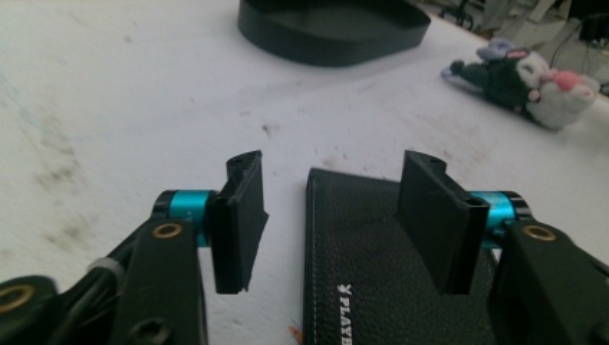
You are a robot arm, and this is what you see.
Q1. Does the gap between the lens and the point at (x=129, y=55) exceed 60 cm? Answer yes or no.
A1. No

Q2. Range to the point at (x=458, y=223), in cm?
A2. It's about 7.5 cm away.

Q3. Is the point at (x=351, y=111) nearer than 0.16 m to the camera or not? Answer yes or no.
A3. No

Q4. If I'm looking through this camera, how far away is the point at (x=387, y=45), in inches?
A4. About 14.0 in.

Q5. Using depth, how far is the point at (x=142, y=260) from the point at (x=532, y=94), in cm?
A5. About 38.2 cm apart.

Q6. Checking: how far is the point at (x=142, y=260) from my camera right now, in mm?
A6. Maybe 59 mm.

